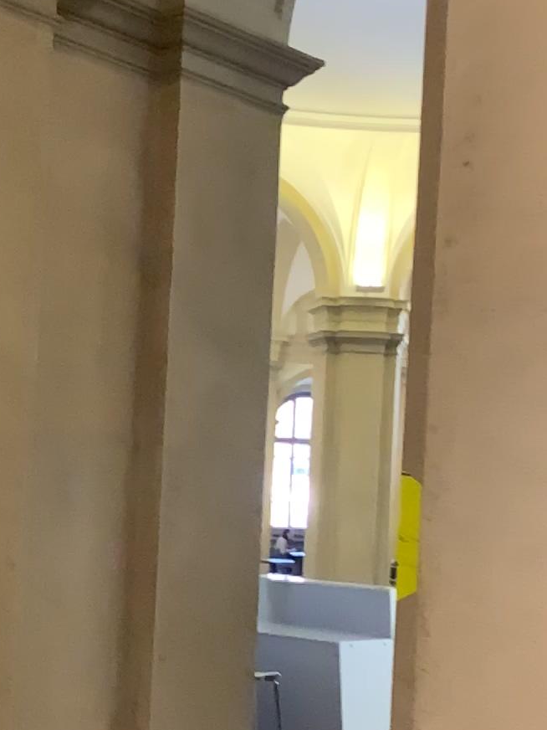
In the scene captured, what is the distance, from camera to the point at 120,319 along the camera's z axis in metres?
4.48

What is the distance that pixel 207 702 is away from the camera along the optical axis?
4.54 meters

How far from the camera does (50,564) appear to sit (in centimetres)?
415

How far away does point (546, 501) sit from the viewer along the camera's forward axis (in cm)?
205

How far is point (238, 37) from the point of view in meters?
4.71

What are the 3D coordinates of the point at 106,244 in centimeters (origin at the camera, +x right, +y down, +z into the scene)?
(-55, -40, 443)

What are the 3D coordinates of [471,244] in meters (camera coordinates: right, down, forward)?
(0.32, -0.19, 2.20)

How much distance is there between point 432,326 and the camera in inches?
88.7

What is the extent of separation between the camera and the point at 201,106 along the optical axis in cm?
463

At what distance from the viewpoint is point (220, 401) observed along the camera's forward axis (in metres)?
4.62

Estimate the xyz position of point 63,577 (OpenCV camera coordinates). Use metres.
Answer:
(-0.67, 0.68, 4.20)

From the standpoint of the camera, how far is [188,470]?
4532mm
